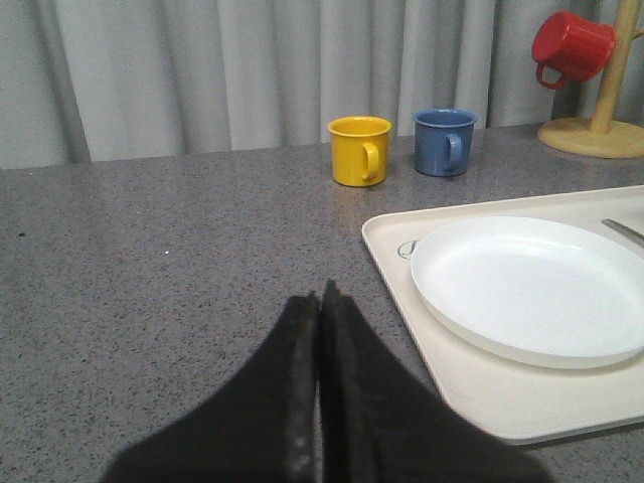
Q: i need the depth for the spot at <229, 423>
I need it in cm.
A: It's roughly 6.7 centimeters from the lens.
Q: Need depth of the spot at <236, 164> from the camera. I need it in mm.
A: 691 millimeters or so.
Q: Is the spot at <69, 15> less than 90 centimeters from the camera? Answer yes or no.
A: Yes.
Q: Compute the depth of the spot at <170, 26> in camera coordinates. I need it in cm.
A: 67.2 centimeters or so.
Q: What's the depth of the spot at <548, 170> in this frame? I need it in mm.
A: 632 millimeters from the camera.
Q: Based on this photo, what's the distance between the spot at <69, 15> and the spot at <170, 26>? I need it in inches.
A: I get 4.8 inches.
